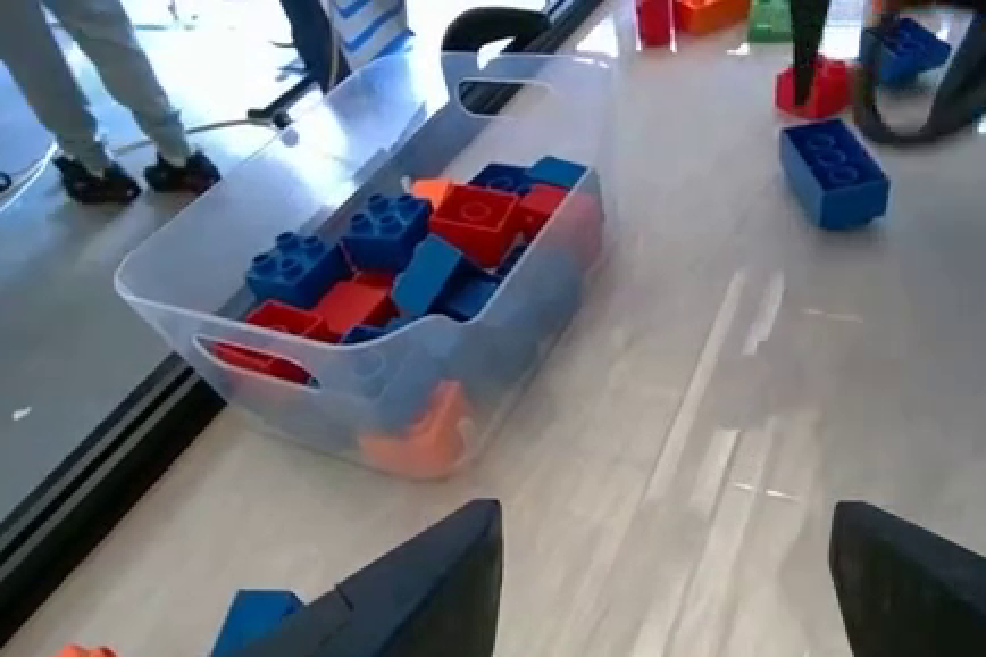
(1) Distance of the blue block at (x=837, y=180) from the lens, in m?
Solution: 0.345 m
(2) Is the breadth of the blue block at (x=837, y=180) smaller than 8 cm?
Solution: yes
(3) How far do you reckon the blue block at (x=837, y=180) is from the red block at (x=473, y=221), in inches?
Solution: 6.7 in
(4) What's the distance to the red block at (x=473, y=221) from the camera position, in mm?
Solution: 333 mm
